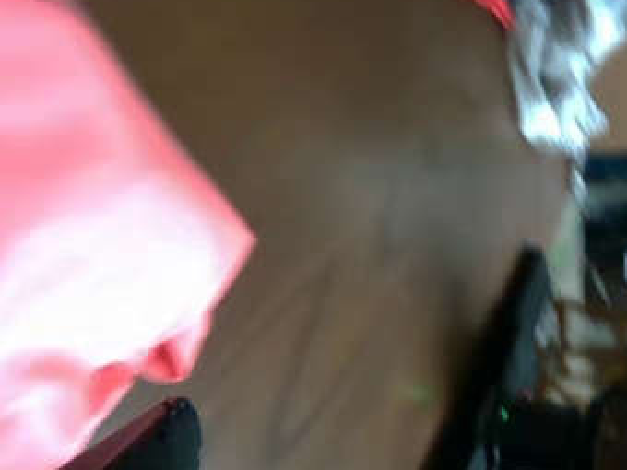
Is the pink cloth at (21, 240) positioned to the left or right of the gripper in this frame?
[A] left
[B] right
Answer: A
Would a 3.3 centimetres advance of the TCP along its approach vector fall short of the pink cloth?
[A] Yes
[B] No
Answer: A
